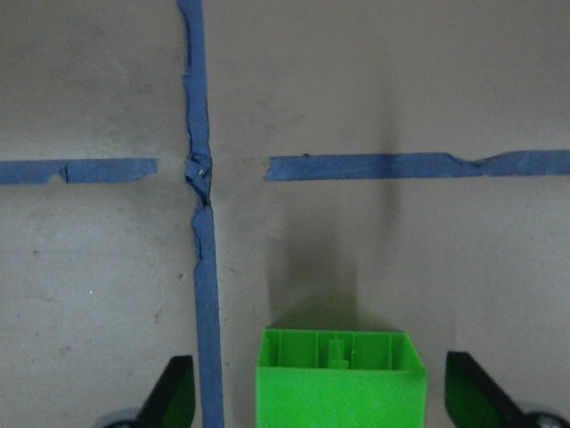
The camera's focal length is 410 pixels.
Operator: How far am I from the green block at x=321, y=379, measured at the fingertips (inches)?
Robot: 0.4 in
